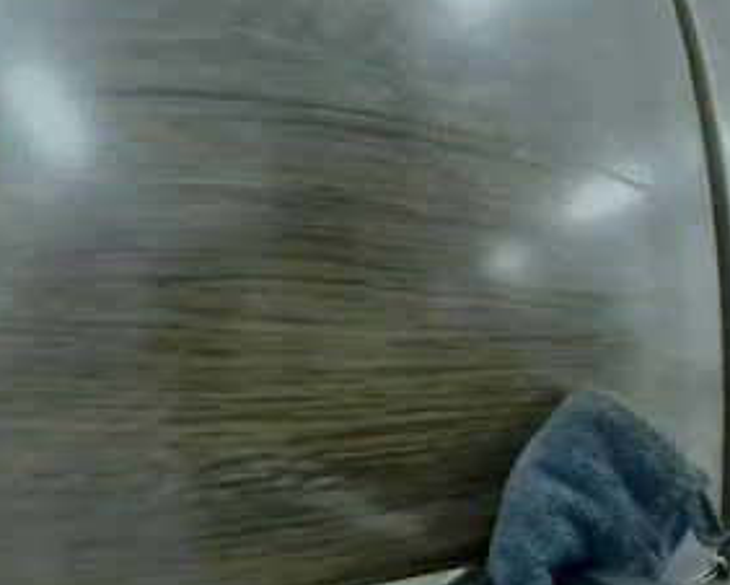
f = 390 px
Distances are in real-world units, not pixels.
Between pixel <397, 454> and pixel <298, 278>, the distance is two inches.
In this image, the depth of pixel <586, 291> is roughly four inches.
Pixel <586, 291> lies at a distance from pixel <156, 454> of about five inches.
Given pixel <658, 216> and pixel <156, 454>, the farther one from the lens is pixel <658, 216>.
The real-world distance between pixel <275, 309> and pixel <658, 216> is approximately six inches.
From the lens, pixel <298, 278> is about four inches away.
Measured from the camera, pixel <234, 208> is four inches away.
